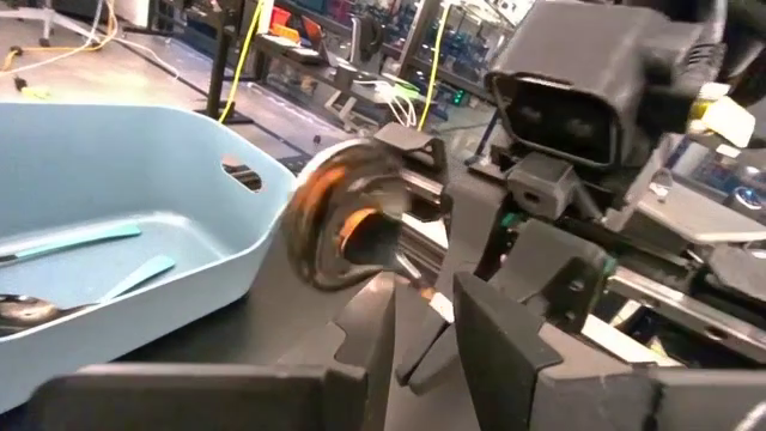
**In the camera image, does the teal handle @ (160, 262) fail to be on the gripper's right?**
yes

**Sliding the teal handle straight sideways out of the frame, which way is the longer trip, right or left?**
right

